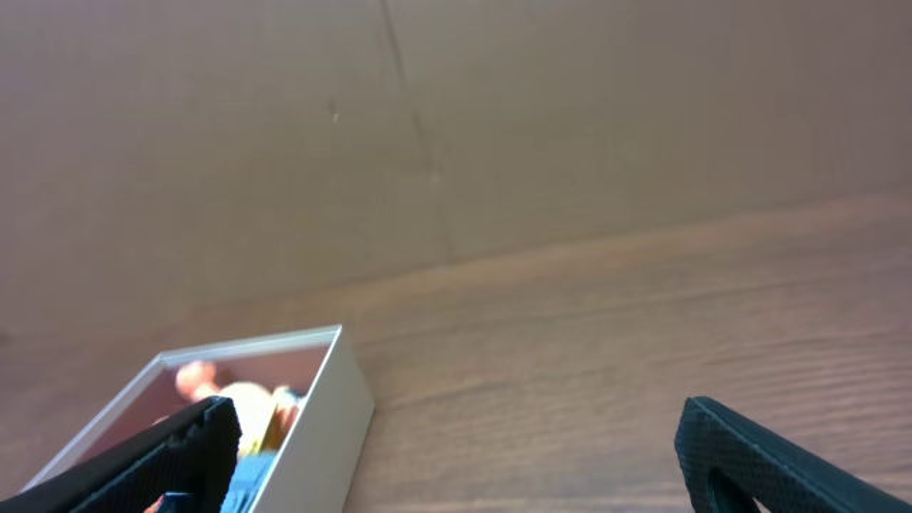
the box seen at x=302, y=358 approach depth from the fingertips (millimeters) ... 267
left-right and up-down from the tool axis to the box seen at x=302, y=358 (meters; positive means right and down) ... (-0.14, 0.19)
